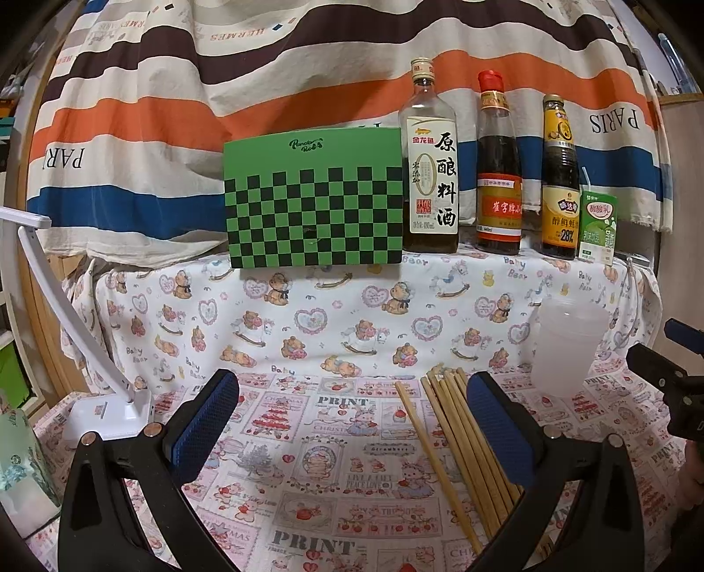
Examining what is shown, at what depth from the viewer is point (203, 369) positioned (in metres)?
0.309

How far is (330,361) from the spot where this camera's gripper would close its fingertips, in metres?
0.193

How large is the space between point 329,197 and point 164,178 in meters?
0.227

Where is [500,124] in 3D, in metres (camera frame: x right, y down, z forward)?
(0.192, -0.217, 0.256)

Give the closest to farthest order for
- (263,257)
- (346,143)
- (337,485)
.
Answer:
(337,485) → (346,143) → (263,257)

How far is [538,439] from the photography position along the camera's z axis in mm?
56

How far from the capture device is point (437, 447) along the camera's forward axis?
20.2 cm

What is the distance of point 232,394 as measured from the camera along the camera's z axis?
96mm

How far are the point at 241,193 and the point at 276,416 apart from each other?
0.737ft

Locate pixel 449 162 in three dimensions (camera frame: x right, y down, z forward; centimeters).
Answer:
(11.2, -14.9, 26.7)

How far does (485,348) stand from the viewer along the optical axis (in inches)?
12.05

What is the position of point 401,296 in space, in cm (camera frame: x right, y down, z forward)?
(5.5, 0.3, 28.9)

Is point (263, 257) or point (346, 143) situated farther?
point (263, 257)

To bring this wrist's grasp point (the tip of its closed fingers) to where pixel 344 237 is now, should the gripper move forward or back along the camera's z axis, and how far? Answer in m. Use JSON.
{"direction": "forward", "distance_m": 0.118}

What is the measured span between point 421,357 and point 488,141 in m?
0.287

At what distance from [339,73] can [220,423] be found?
381mm

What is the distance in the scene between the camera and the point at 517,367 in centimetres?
30.9

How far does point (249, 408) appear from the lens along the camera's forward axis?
25.7cm

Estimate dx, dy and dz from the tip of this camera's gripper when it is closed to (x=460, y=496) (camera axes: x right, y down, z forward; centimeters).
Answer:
(8.2, 11.6, 1.6)

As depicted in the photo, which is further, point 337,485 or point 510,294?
point 510,294

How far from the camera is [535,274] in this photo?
0.275m

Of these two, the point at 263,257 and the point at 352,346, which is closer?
the point at 263,257

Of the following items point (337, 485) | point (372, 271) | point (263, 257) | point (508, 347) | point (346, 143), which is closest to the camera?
point (337, 485)

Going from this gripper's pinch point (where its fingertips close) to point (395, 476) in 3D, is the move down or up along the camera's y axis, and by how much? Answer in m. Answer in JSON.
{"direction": "down", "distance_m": 0.109}

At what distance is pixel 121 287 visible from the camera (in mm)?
294

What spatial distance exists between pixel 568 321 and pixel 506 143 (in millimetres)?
226

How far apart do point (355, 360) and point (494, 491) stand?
0.700 ft
